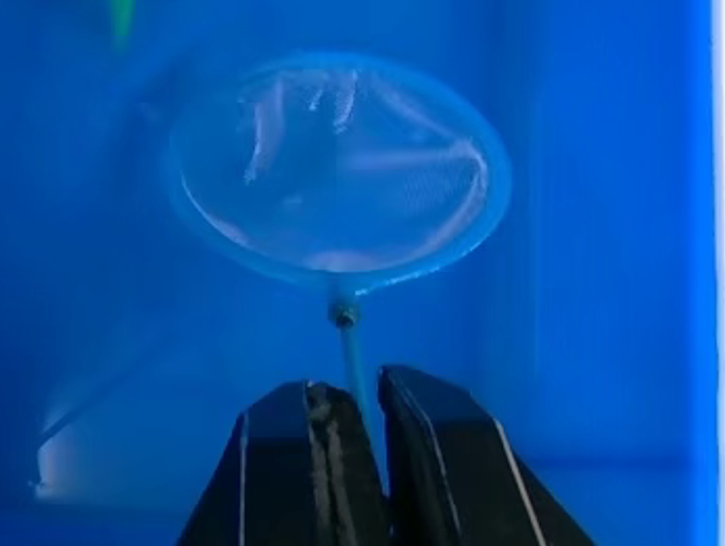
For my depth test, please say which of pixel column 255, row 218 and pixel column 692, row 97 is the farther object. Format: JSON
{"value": "pixel column 692, row 97"}
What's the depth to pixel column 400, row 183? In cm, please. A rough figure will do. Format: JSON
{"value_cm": 19}
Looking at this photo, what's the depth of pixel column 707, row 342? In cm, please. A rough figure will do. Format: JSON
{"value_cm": 19}
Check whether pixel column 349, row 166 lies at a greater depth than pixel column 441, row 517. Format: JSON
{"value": true}
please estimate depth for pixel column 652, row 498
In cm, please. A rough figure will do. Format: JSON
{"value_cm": 18}
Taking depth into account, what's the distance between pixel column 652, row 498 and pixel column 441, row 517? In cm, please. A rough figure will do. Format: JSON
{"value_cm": 14}
